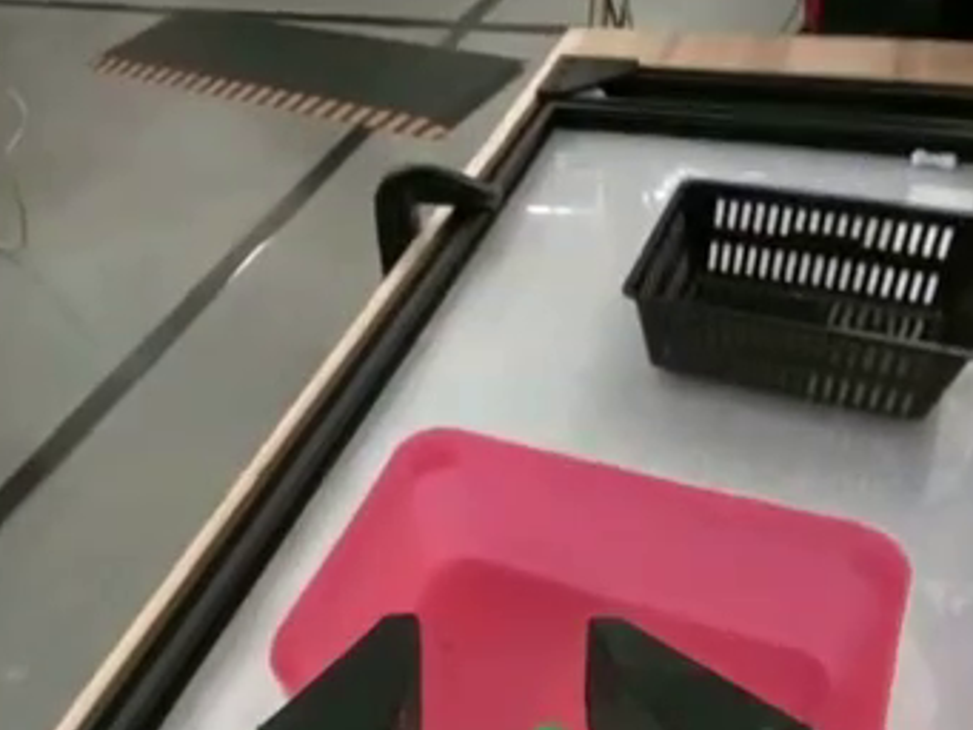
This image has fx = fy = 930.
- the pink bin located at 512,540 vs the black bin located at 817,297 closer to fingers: The pink bin.
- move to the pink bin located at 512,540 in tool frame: 2.6 cm to the right, 9.3 cm down, 25.9 cm forward.
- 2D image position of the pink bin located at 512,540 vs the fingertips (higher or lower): Higher.
